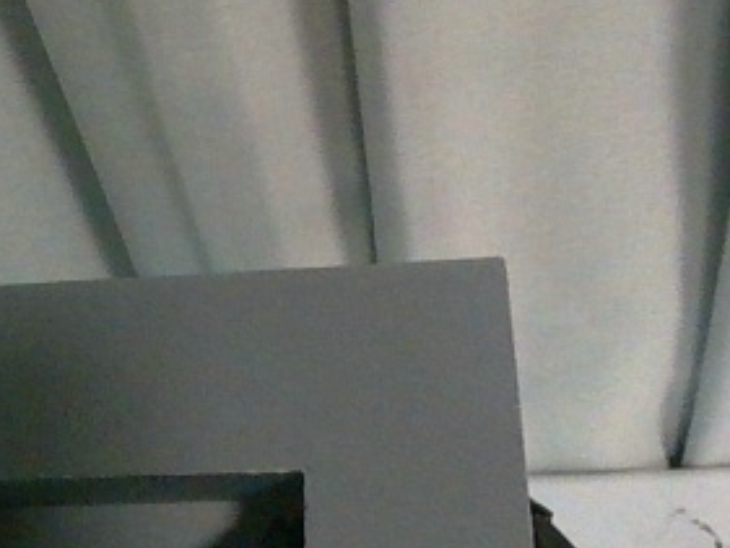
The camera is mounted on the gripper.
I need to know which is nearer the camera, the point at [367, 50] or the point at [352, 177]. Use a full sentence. Between the point at [367, 50] and the point at [352, 177], the one more in the foreground is the point at [367, 50].
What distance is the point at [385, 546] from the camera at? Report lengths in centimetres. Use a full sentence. In this image, the depth of the point at [385, 546] is roughly 8.6 centimetres.
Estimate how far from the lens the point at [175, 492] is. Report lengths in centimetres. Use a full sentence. From the viewpoint of this photo, the point at [175, 492] is 9.6 centimetres away.
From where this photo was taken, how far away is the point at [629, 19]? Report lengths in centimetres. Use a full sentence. The camera depth at the point at [629, 19] is 28.3 centimetres.
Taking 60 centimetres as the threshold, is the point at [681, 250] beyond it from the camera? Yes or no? no
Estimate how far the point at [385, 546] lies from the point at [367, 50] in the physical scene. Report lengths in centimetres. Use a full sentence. The point at [367, 50] and the point at [385, 546] are 21.1 centimetres apart.
